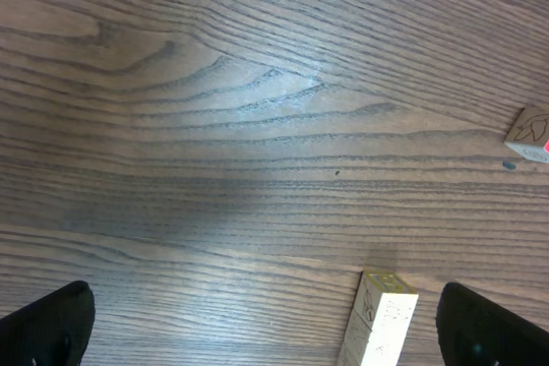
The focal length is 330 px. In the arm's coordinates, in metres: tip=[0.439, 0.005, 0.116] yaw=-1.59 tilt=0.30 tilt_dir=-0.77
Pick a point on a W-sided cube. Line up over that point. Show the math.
W-sided cube: pixel (545, 137)
Where the gripper would land: (219, 192)
Error right in the image ≈ 0.216 m
Error up in the image ≈ 0.036 m
Image right, in the arm's axes = (cos(yaw), sin(yaw)) = (cos(-1.59), sin(-1.59)) = (-0.019, -1.000)
Image up, in the arm's axes = (-sin(yaw), cos(yaw)) = (1.000, -0.019)
Move = error right × image right + error up × image up = 0.216 × (-0.019, -1.000) + 0.036 × (1.000, -0.019) = (0.032, -0.217) m
Goal = tip + move = (0.439, 0.005) + (0.032, -0.217) = (0.471, -0.212) m
Length of the move = √(0.032² + (-0.217)²) = 0.219 m
Lined up already (within 0.02 m)? 0.219 ≥ 0.02, so no
